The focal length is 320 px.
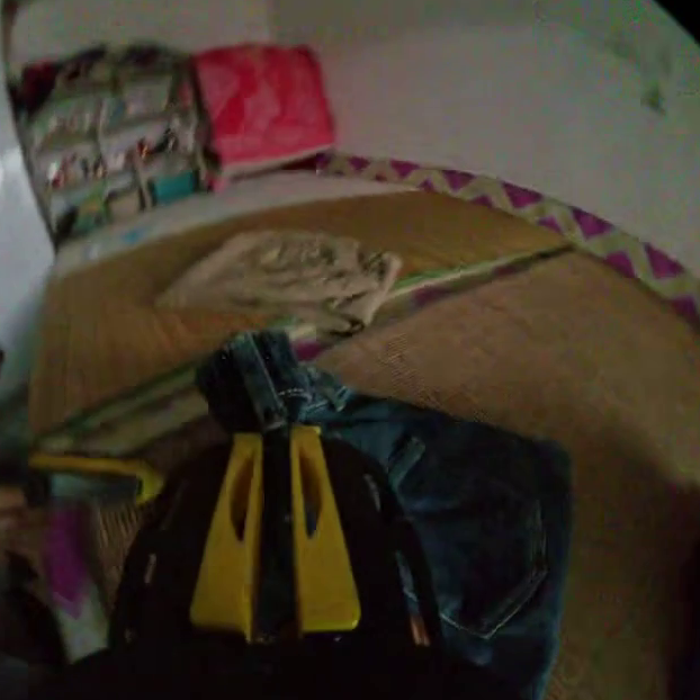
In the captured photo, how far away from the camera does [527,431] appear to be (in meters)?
0.495

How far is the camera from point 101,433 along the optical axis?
432mm

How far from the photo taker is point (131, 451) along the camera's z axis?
0.407 meters

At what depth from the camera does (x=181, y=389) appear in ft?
1.715

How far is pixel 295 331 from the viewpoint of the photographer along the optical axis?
66.1 cm
